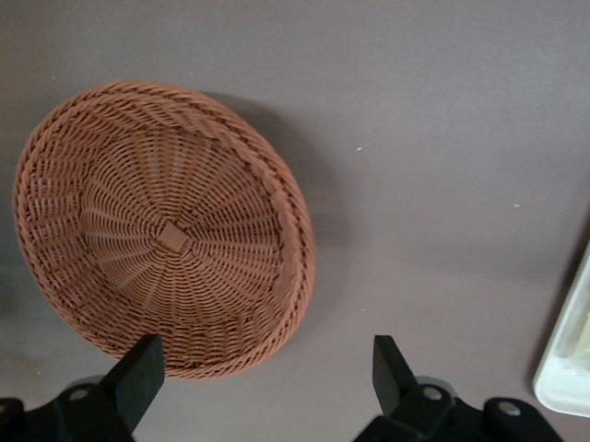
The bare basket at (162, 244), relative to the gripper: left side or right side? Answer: In this image, the bare basket at (162, 244) sits on the gripper's left.
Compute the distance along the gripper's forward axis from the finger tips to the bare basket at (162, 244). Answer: The along-axis distance from the fingertips to the bare basket at (162, 244) works out to 208 millimeters.
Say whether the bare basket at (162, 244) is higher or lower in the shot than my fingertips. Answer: The bare basket at (162, 244) is higher in the shot.
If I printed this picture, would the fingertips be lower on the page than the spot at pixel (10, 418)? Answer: No.
